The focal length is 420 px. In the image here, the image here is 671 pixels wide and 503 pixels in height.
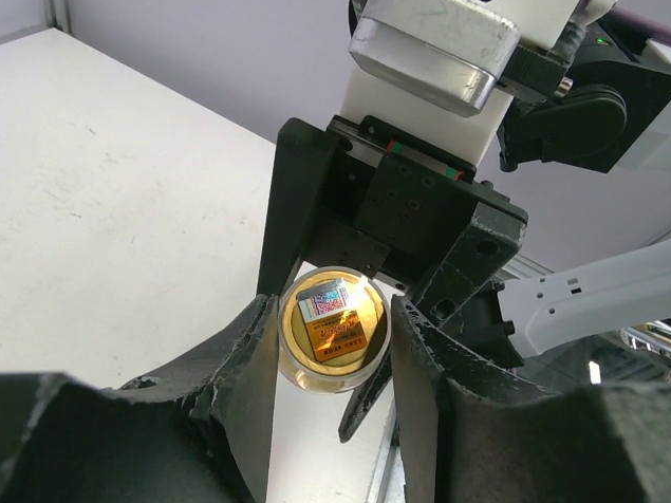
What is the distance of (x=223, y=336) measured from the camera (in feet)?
0.331

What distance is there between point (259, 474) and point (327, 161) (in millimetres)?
107

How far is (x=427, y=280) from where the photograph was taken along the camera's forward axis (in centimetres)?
17.0

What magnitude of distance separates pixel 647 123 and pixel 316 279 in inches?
7.43

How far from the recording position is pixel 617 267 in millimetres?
343

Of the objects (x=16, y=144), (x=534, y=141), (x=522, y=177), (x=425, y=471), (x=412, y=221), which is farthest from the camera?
(x=522, y=177)

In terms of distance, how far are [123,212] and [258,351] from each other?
1.528ft

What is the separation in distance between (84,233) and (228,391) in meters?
0.468

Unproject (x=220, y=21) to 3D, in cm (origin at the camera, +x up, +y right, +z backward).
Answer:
(33.7, -16.9, -60.4)

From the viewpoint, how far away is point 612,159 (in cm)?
22.0

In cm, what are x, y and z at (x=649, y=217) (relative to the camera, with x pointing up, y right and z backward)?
(5.0, 45.7, -59.5)

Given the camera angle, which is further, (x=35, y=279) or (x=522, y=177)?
(x=522, y=177)

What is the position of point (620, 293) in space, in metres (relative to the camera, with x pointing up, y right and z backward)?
(-0.034, 0.231, -0.332)

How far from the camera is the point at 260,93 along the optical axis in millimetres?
657

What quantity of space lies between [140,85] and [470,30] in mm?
666

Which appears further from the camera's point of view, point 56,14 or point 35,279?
point 56,14

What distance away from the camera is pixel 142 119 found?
1.956ft

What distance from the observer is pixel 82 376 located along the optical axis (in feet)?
1.205

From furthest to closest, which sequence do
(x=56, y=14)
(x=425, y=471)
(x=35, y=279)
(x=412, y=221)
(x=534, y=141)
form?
(x=56, y=14) > (x=35, y=279) > (x=534, y=141) > (x=412, y=221) > (x=425, y=471)

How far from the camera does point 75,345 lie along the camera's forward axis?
0.382 meters

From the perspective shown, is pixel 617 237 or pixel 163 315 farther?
pixel 617 237

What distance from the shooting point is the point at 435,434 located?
66mm

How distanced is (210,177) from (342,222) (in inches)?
16.67
